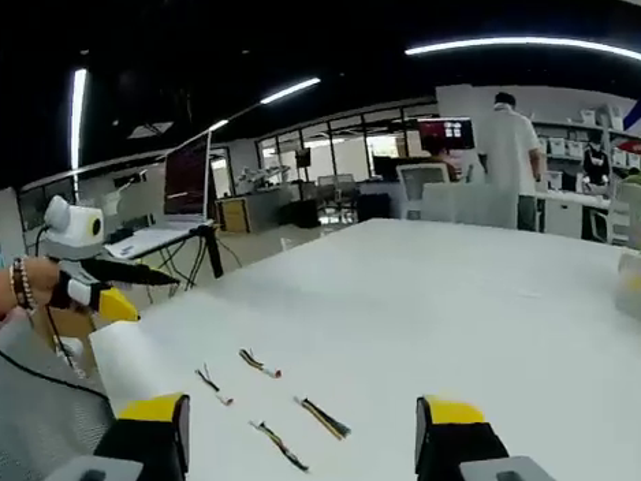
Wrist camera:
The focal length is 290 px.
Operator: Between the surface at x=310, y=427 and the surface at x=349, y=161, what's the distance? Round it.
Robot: They're about 562 centimeters apart.
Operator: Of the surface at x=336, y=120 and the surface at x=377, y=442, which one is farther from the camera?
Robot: I think the surface at x=336, y=120.
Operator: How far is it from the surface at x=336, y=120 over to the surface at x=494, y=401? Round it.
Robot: I'd say 585 centimeters.
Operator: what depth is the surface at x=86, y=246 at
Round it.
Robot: It's about 27 centimeters away.
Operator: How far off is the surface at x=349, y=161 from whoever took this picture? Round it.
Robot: Roughly 556 centimeters from the viewpoint.
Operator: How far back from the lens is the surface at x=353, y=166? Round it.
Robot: Maybe 555 centimeters.
